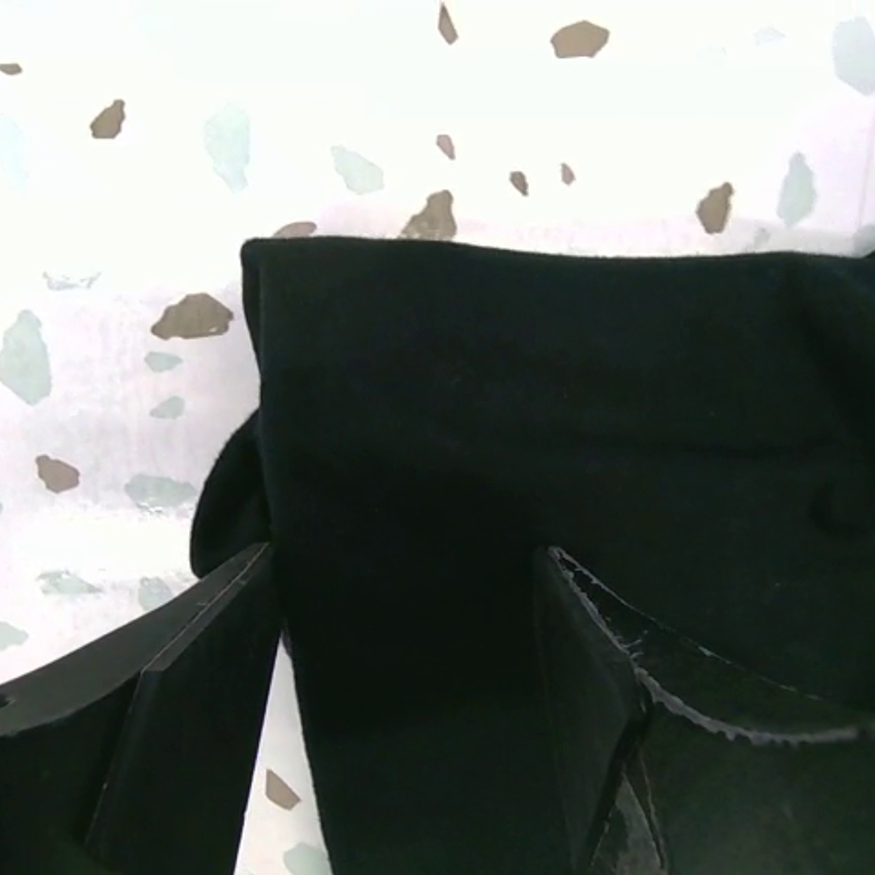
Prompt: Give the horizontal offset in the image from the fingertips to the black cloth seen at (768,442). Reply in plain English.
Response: 8.8 cm right, roughly.

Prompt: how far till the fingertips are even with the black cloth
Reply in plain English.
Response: Approx. 3.6 cm.

